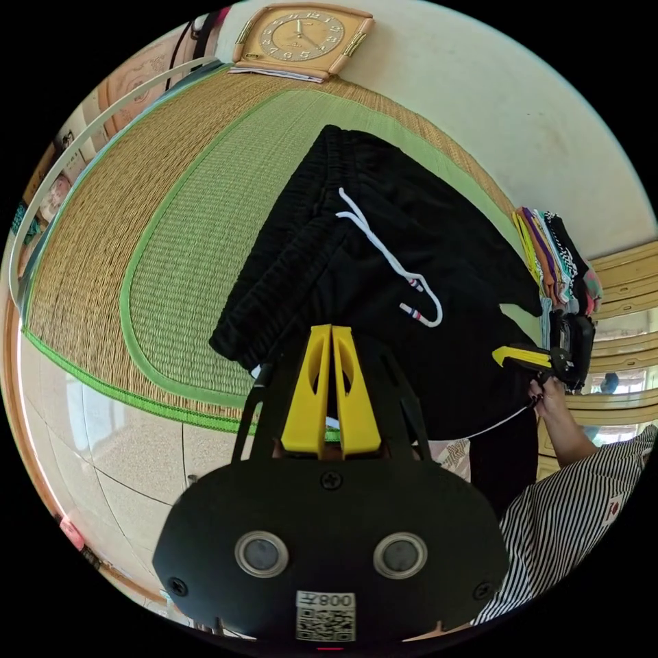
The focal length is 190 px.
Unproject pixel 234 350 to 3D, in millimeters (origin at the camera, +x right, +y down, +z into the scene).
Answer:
(-94, 15, 172)

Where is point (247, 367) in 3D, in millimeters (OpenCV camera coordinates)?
(-83, 31, 179)

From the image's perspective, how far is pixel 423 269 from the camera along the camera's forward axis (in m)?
0.27

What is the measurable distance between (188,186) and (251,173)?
9.1 cm

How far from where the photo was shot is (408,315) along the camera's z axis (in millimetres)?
250

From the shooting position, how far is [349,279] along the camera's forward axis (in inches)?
8.36

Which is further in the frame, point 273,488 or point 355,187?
point 355,187

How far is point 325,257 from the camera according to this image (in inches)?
8.21

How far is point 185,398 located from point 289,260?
18.3cm

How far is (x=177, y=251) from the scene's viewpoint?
0.17 meters

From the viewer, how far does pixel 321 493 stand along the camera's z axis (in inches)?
1.70

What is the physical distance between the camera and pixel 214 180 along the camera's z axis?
18.3cm

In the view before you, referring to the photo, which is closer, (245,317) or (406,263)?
(245,317)

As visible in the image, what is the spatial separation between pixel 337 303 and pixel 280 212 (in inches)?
5.44

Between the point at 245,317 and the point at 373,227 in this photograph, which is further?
the point at 373,227

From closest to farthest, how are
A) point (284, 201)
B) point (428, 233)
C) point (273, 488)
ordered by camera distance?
point (273, 488), point (284, 201), point (428, 233)

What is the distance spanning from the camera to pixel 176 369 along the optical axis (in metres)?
0.16

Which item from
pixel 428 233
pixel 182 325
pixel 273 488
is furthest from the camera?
pixel 428 233

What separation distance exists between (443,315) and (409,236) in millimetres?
134

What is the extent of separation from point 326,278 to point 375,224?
11.3 cm

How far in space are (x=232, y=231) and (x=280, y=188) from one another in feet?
0.31

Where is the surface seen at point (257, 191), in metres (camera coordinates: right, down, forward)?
(-0.098, -0.191, 0.203)

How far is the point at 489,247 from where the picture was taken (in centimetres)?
37.5
